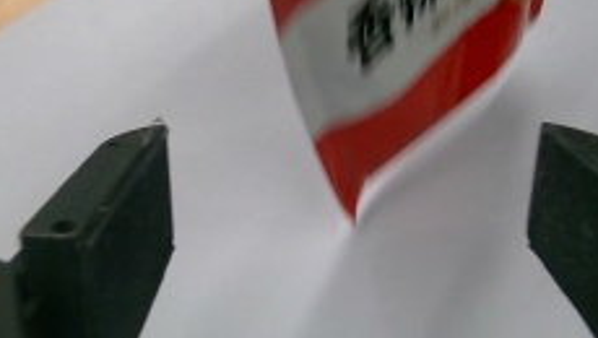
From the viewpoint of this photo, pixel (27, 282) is 0.070 m away.
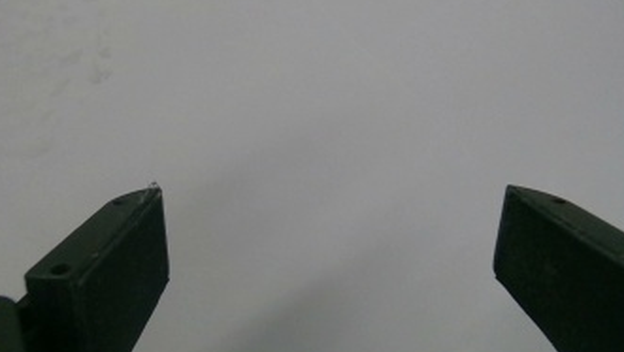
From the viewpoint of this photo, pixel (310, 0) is 0.262 m away.
